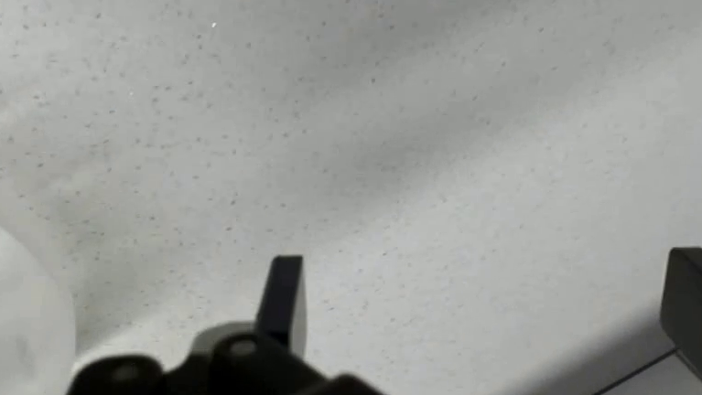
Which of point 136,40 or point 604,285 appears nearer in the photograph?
point 136,40

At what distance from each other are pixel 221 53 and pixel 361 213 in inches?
5.91

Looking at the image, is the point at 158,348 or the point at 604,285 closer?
the point at 158,348

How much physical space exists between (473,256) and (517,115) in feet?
0.39

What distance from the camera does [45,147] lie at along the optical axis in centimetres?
38.8

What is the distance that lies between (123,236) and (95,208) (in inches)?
1.03

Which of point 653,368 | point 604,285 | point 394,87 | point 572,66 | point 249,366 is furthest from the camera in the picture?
point 653,368

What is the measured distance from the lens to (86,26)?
1.186 feet

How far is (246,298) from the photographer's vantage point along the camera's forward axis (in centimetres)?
48.1

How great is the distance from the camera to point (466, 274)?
528 millimetres

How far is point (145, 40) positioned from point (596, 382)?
0.52m

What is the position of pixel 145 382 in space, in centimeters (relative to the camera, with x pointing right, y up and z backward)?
(-3.2, -2.9, -10.3)

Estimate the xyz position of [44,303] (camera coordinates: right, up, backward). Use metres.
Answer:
(-0.199, -0.069, -0.435)

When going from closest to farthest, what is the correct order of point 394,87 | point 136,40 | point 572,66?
point 136,40 → point 394,87 → point 572,66

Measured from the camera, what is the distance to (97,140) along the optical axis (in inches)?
15.52

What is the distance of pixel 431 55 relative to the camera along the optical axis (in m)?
0.42

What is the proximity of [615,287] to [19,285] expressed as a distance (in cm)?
47.1

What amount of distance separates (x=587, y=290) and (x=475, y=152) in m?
0.19

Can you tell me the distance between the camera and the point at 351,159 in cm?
44.7

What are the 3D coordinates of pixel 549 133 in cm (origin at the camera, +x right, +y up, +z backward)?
(14.3, 4.6, -48.0)

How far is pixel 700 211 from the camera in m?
0.56

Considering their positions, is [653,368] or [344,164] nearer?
[344,164]

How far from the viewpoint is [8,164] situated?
1.270 feet
